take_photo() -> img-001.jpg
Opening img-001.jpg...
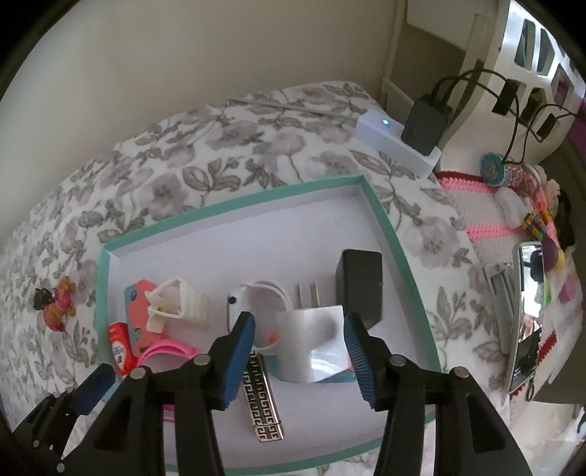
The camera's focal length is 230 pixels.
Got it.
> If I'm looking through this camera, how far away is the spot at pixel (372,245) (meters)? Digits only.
0.209
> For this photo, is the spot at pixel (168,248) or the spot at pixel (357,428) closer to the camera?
spot at pixel (357,428)
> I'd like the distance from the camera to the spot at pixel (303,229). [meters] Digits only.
0.216
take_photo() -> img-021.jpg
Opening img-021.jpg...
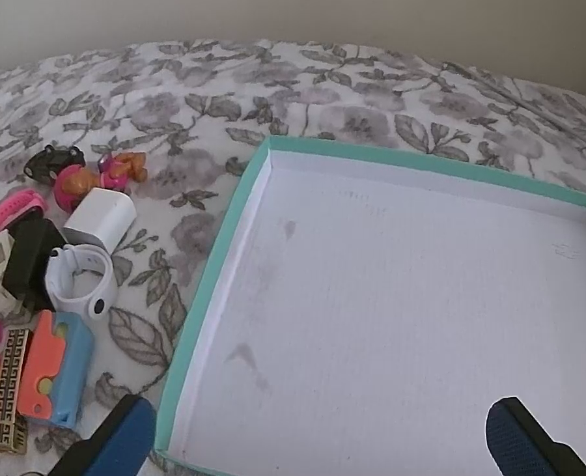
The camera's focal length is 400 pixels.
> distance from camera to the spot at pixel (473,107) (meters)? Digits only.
0.393
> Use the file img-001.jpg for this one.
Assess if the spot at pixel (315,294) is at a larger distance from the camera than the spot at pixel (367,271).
yes
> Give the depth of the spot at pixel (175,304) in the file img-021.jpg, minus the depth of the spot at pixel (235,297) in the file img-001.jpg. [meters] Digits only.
0.090
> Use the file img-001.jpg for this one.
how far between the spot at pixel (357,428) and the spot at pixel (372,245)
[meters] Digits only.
0.171
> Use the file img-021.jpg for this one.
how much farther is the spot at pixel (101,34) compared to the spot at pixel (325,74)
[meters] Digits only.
0.129
